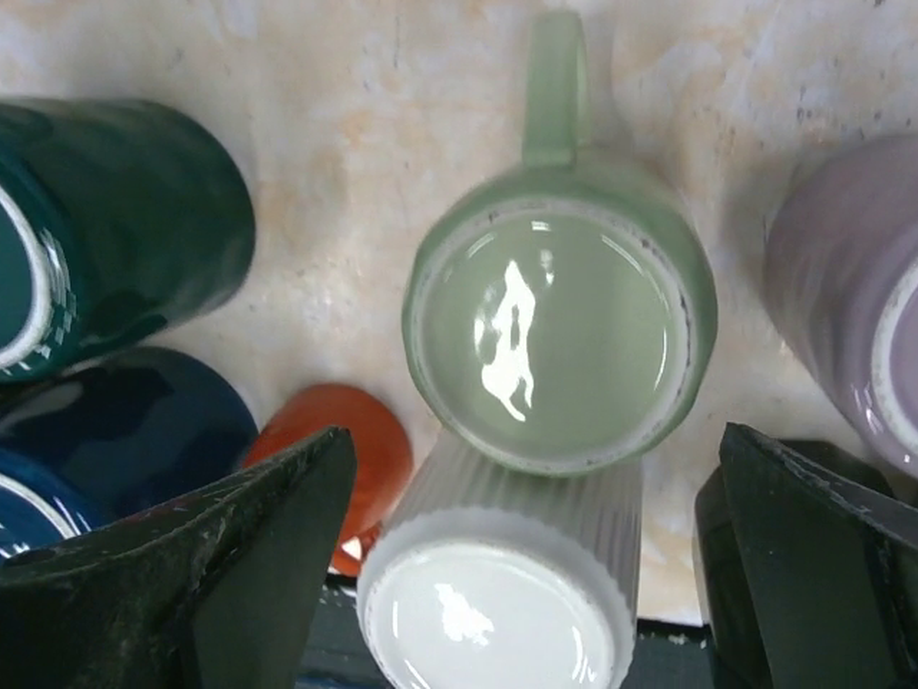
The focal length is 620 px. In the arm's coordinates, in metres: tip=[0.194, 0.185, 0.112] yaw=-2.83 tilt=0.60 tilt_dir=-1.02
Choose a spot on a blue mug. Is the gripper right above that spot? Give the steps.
Blue mug: at (135, 429)
Spot straight below the gripper: (544, 414)
Offset right in the picture ≈ -0.163 m
Offset up in the picture ≈ -0.035 m
Picture right, in the arm's axes = (cos(yaw), sin(yaw)) = (cos(-2.83), sin(-2.83)) = (-0.952, -0.307)
Picture up, in the arm's axes = (-sin(yaw), cos(yaw)) = (0.307, -0.952)
Move = offset right × picture right + offset up × picture up = -0.163 × (-0.952, -0.307) + (-0.035) × (0.307, -0.952) = (0.144, 0.083) m
Target = tip + move = (0.194, 0.185) + (0.144, 0.083) = (0.338, 0.268) m
Distance to move = √(0.144² + 0.083²) = 0.166 m
Lined up (within 0.02 m)? 0.166 ≥ 0.02, so no
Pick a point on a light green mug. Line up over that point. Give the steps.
Light green mug: at (558, 323)
Spot straight below the gripper: (544, 414)
Offset right in the picture ≈ 0.004 m
Offset up in the picture ≈ 0.024 m
Picture right, in the arm's axes = (cos(yaw), sin(yaw)) = (cos(-2.83), sin(-2.83)) = (-0.952, -0.307)
Picture up, in the arm's axes = (-sin(yaw), cos(yaw)) = (0.307, -0.952)
Move = offset right × picture right + offset up × picture up = 0.004 × (-0.952, -0.307) + 0.024 × (0.307, -0.952) = (0.004, -0.024) m
Target = tip + move = (0.194, 0.185) + (0.004, -0.024) = (0.198, 0.161) m
Distance to move = √(0.004² + (-0.024)²) = 0.024 m
Lined up already (within 0.02 m)? 0.024 ≥ 0.02, so no
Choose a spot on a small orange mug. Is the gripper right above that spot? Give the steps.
Small orange mug: at (326, 405)
Spot straight below the gripper: (544, 414)
Offset right in the picture ≈ -0.104 m
Offset up in the picture ≈ -0.035 m
Picture right, in the arm's axes = (cos(yaw), sin(yaw)) = (cos(-2.83), sin(-2.83)) = (-0.952, -0.307)
Picture up, in the arm's axes = (-sin(yaw), cos(yaw)) = (0.307, -0.952)
Move = offset right × picture right + offset up × picture up = -0.104 × (-0.952, -0.307) + (-0.035) × (0.307, -0.952) = (0.088, 0.065) m
Target = tip + move = (0.194, 0.185) + (0.088, 0.065) = (0.282, 0.250) m
Distance to move = √(0.088² + 0.065²) = 0.109 m
Lined up (within 0.02 m)? 0.109 ≥ 0.02, so no
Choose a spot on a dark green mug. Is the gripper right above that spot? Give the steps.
Dark green mug: at (102, 233)
Spot straight below the gripper: (544, 414)
Offset right in the picture ≈ -0.135 m
Offset up in the picture ≈ 0.042 m
Picture right, in the arm's axes = (cos(yaw), sin(yaw)) = (cos(-2.83), sin(-2.83)) = (-0.952, -0.307)
Picture up, in the arm's axes = (-sin(yaw), cos(yaw)) = (0.307, -0.952)
Move = offset right × picture right + offset up × picture up = -0.135 × (-0.952, -0.307) + 0.042 × (0.307, -0.952) = (0.141, 0.001) m
Target = tip + move = (0.194, 0.185) + (0.141, 0.001) = (0.335, 0.186) m
Distance to move = √(0.141² + 0.001²) = 0.141 m
Lined up (within 0.02 m)? 0.141 ≥ 0.02, so no
